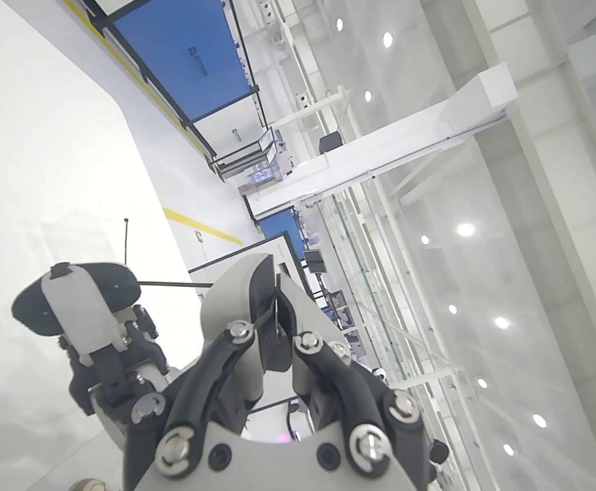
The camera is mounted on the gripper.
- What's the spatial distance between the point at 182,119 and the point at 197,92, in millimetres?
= 373
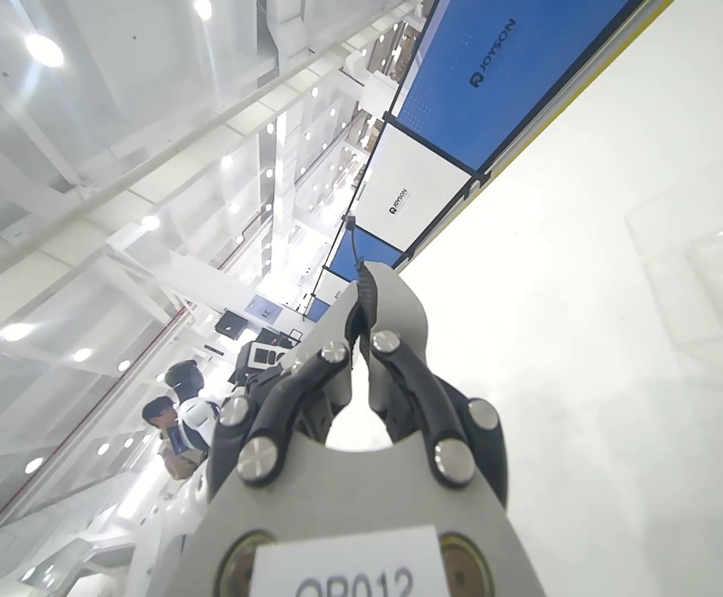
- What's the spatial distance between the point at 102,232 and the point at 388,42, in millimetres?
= 11458
